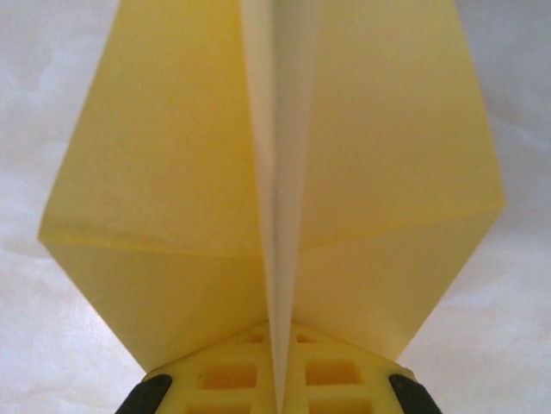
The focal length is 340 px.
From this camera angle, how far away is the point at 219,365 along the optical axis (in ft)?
0.229

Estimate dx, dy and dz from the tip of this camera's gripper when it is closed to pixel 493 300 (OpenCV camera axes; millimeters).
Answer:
(64, -9, 6)

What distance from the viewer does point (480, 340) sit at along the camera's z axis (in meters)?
0.104

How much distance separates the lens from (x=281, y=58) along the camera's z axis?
69 millimetres

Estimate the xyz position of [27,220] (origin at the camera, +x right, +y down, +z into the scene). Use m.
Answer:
(-0.071, 0.003, 0.096)

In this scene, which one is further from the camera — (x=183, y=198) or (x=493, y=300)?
(x=493, y=300)

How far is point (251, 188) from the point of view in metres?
0.065

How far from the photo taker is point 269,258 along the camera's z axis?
6.5 centimetres

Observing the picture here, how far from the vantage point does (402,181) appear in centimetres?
6.9

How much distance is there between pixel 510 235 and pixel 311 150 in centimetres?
6.7

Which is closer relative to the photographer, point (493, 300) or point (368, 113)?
point (368, 113)

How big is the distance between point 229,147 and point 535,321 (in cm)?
10.5

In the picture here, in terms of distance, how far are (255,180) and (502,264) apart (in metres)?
0.078

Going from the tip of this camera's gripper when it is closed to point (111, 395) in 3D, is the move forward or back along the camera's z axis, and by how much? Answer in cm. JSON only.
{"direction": "forward", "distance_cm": 2.1}

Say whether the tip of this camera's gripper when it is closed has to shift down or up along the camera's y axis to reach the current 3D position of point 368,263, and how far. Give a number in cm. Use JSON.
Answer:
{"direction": "up", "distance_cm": 2.4}

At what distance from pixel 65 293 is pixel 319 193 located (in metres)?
0.087

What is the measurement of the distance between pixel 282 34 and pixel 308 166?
0.093 feet

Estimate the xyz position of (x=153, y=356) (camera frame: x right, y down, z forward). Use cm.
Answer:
(-2.7, 3.2, 7.4)

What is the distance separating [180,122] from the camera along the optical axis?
64 millimetres

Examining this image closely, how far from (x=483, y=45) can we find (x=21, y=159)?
12.1cm

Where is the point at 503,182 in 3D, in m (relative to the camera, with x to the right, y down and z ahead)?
(0.060, -0.007, 0.089)

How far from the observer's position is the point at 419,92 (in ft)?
0.238

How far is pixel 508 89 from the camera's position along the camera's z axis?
0.082m

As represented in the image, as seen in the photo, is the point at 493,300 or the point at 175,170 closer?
the point at 175,170

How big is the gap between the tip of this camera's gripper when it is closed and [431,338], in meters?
0.049
